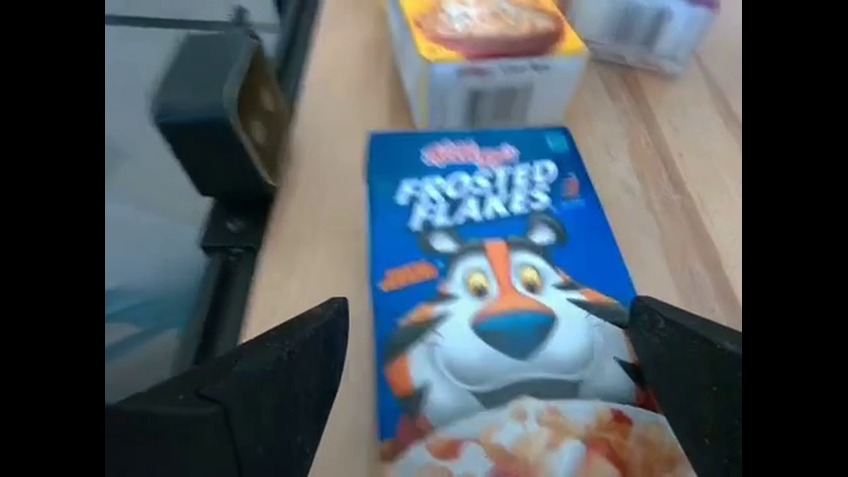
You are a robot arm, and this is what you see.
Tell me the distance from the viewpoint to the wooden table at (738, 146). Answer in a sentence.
The wooden table at (738, 146) has a depth from the camera of 20.1 centimeters.
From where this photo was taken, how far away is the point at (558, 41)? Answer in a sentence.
The depth of the point at (558, 41) is 17.6 centimeters.
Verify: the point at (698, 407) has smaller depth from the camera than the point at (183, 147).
yes
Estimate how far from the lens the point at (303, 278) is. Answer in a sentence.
Seen from the camera, the point at (303, 278) lies at a depth of 15.5 centimeters.
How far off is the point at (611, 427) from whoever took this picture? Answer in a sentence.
Relative to the camera, the point at (611, 427) sits at a depth of 8.8 centimeters.
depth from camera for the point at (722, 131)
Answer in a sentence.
In this image, the depth of the point at (722, 131) is roughly 20.7 centimeters.
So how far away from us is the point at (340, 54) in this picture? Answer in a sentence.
The point at (340, 54) sits 23.6 centimeters from the camera.
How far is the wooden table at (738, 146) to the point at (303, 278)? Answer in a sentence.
Going straight from the wooden table at (738, 146) to the point at (303, 278) covers 21.1 centimeters.
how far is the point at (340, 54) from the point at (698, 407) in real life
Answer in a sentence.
The Euclidean distance from the point at (698, 407) to the point at (340, 54) measures 22.8 centimeters.
